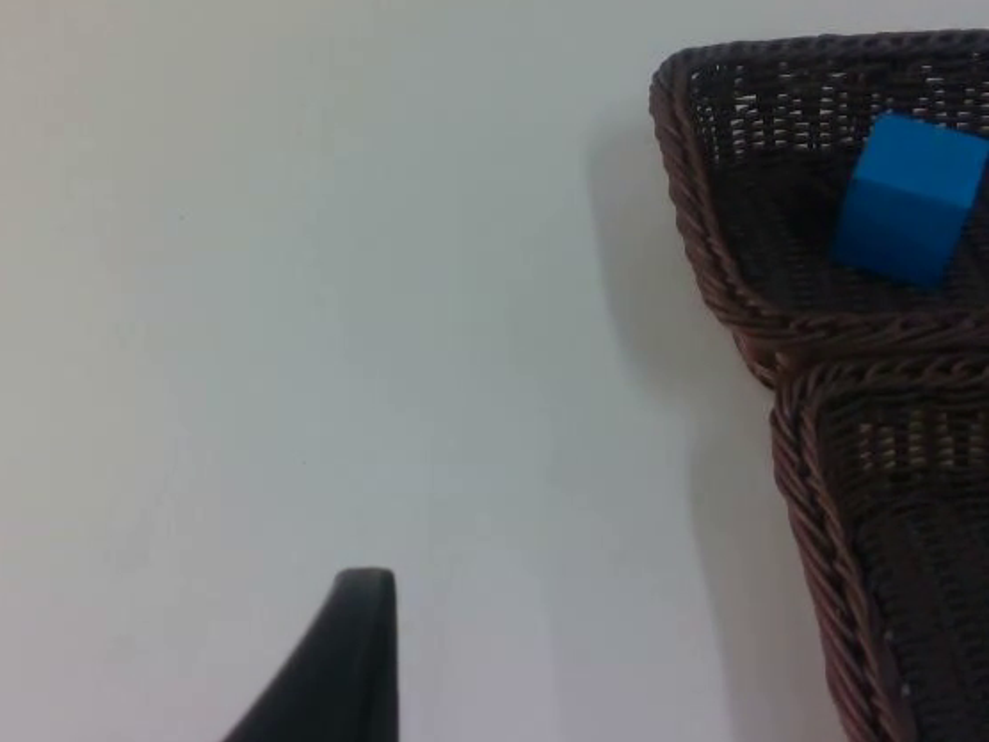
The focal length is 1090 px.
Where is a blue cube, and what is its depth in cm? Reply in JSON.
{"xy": [911, 198], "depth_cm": 46.5}
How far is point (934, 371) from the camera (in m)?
0.41
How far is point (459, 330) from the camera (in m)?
0.51
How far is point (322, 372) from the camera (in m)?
0.50
